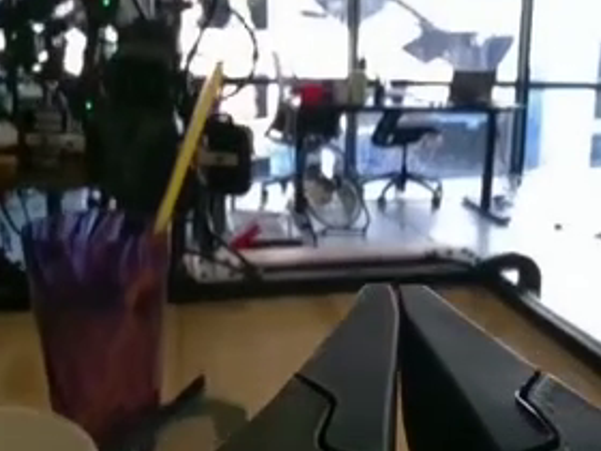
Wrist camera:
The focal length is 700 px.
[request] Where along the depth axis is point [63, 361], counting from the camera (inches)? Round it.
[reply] 17 inches
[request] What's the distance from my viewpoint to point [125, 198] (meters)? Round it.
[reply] 0.54 meters
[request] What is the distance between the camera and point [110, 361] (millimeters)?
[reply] 426 millimeters
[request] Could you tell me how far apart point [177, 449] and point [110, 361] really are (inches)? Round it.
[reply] 4 inches
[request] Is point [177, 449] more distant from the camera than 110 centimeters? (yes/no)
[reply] no
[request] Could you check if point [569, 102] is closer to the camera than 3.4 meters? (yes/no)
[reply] no
